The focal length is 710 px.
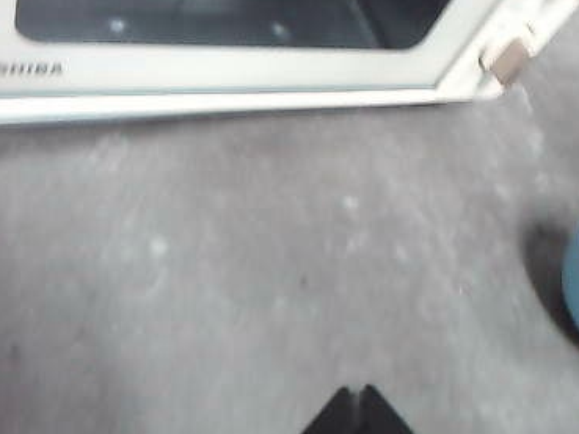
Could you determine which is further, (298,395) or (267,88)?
(267,88)

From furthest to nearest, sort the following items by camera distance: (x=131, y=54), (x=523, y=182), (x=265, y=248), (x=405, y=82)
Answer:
(x=523, y=182) → (x=405, y=82) → (x=265, y=248) → (x=131, y=54)

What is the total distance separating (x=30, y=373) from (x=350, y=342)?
0.159 meters

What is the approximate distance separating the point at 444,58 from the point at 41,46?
0.797 feet

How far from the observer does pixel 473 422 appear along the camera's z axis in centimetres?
38.8

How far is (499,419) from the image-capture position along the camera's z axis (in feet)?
1.294

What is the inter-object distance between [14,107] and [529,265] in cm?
32.7

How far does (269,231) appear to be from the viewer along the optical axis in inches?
16.15

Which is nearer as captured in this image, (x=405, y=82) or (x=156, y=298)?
(x=156, y=298)

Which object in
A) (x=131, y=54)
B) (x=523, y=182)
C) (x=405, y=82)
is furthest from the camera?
(x=523, y=182)

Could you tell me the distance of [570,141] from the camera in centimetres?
56.9

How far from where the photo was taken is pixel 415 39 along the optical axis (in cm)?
42.6

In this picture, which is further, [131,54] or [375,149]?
[375,149]

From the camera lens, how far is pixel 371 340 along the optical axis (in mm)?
393

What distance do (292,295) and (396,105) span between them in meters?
0.188

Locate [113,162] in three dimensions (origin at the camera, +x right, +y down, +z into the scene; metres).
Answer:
(-0.095, -0.030, 0.399)

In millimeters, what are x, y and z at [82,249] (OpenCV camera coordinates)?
(-102, 16, 365)

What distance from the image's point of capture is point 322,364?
0.374 m

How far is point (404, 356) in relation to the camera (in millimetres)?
395

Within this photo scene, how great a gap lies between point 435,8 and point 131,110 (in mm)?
179

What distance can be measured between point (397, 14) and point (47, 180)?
20.9 cm

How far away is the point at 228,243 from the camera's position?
396mm

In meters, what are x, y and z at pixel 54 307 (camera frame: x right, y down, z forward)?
(-0.109, 0.043, 0.344)
